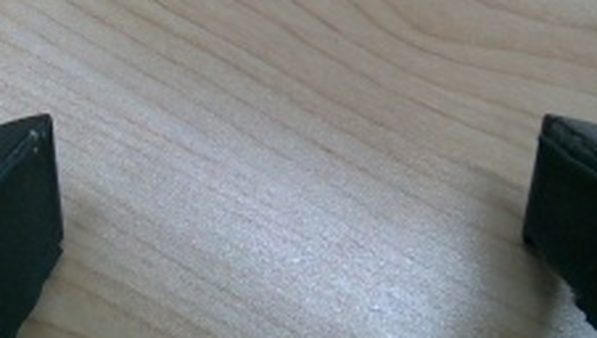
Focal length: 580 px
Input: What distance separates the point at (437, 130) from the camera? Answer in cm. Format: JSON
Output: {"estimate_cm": 11.5}
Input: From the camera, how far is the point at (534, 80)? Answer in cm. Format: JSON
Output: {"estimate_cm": 12.1}
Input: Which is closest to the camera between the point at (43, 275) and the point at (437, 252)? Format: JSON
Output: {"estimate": "point at (43, 275)"}
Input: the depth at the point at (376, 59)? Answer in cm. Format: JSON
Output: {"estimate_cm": 12.0}
